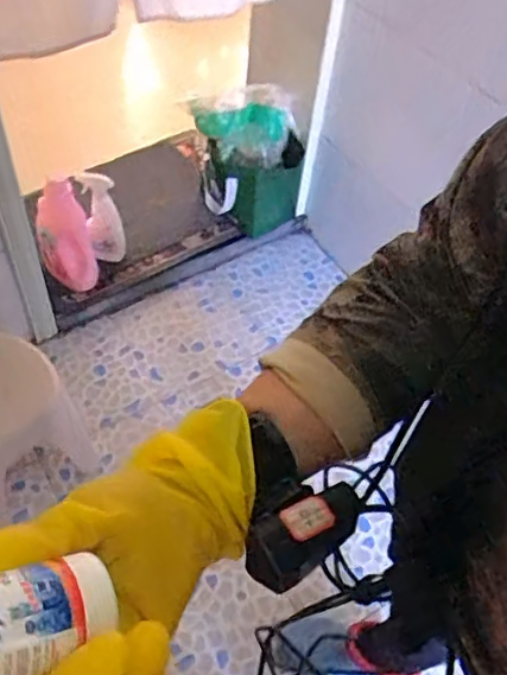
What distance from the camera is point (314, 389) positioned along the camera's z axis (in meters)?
0.39

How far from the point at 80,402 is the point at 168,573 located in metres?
1.13

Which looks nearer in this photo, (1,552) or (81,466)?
(1,552)

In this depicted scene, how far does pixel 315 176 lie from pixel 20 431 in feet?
3.07

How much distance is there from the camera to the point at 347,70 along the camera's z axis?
4.797ft

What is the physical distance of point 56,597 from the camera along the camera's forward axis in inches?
9.91

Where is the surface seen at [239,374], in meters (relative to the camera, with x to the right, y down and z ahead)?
(-0.034, 0.084, 1.503)

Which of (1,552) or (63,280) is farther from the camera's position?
(63,280)

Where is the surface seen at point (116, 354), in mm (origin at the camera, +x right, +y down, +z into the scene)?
(-313, 38, 1492)

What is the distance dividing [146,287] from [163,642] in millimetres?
1372

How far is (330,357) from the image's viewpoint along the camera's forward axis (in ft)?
1.28

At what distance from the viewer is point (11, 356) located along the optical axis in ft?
3.84

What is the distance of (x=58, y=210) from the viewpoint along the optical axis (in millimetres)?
1440

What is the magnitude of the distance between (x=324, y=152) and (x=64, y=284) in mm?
696

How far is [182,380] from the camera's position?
147.4 cm

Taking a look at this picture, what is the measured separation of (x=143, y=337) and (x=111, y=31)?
66.3cm

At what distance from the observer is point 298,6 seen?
1421 mm

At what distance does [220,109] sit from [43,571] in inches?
52.84

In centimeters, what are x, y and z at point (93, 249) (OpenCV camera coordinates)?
(-37.5, -20.5, 151.5)

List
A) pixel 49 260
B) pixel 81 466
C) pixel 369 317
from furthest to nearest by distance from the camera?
pixel 49 260 → pixel 81 466 → pixel 369 317

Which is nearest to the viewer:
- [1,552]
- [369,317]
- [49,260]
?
[1,552]

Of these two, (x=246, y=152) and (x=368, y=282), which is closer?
(x=368, y=282)

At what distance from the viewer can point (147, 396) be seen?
1.44 m
